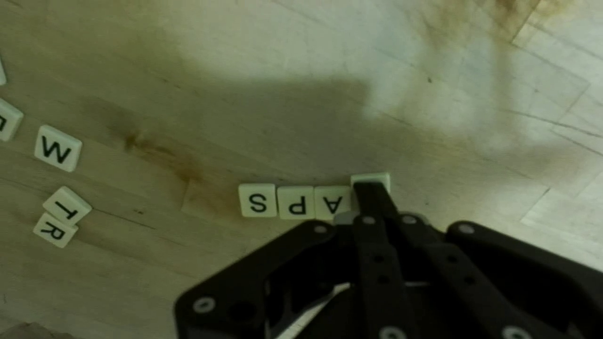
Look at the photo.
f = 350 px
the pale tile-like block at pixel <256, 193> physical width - 1.9 cm.
